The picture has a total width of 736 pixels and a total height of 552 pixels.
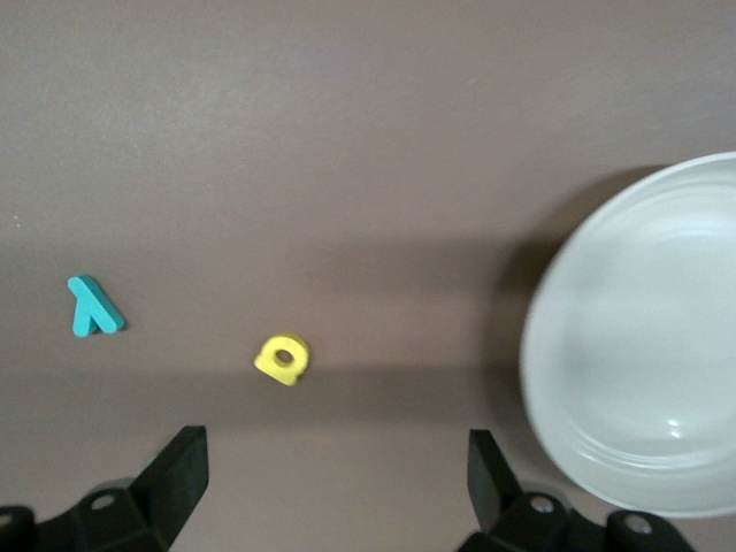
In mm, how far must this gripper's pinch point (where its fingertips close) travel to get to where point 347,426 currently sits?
98

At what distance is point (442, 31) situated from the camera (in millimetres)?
215

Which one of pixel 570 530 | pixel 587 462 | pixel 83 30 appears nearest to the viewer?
pixel 570 530

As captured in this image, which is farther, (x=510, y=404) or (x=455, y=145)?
(x=510, y=404)

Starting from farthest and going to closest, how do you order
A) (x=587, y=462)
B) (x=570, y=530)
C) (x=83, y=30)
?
(x=587, y=462)
(x=83, y=30)
(x=570, y=530)

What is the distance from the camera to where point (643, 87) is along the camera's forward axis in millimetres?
222

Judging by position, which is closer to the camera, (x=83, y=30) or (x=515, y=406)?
(x=83, y=30)

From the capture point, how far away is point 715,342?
0.246m

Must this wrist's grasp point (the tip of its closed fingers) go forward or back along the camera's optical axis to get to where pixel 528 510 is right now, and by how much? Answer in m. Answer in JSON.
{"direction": "back", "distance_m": 0.061}

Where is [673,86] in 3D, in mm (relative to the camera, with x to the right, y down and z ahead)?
(152, -96, 222)

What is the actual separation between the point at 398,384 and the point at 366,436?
37mm

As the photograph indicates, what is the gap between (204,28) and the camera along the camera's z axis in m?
0.212

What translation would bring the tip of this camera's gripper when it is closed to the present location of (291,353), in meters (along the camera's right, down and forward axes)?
(-0.033, -0.018, 0.080)

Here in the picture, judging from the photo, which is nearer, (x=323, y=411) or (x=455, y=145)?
(x=455, y=145)

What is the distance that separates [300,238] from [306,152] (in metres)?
0.044

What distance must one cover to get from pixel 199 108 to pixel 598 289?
8.91 inches

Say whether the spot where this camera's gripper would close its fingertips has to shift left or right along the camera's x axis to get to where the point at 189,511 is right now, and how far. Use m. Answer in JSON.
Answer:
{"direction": "left", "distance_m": 0.045}

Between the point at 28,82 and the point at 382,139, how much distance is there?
0.576 feet

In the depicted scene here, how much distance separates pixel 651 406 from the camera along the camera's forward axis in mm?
254

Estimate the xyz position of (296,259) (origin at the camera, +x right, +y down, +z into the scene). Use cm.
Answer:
(-4.0, -1.0, 23.7)

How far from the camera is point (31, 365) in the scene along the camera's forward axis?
0.246m

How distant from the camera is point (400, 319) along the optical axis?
245 mm

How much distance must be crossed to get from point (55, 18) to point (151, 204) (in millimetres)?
94

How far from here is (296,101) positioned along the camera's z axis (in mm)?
220

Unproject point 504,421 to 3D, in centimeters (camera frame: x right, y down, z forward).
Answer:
(7.8, 8.4, 25.9)

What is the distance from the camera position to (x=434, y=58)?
217 millimetres

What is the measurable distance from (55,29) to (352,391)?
235 mm
